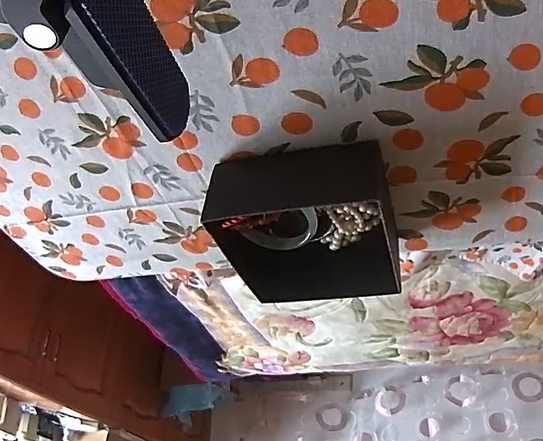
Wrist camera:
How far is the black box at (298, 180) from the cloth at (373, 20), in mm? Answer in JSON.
{"answer_mm": 120}
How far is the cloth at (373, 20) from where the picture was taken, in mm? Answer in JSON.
{"answer_mm": 250}
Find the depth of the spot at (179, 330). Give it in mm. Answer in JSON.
{"answer_mm": 1333}
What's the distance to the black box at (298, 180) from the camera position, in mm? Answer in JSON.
{"answer_mm": 321}
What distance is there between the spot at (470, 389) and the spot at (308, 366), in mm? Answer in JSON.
{"answer_mm": 970}
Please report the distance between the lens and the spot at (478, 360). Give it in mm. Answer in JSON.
{"answer_mm": 1299}
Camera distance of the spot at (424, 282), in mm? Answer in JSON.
{"answer_mm": 996}
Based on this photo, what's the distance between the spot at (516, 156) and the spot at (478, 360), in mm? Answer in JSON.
{"answer_mm": 1185}
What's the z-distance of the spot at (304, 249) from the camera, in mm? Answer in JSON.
{"answer_mm": 424}
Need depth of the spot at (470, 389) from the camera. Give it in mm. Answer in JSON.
{"answer_mm": 1906}
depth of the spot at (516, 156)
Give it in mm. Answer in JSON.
{"answer_mm": 313}
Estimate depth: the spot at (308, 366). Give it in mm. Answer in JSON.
{"answer_mm": 1421}
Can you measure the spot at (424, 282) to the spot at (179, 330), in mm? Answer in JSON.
{"answer_mm": 722}
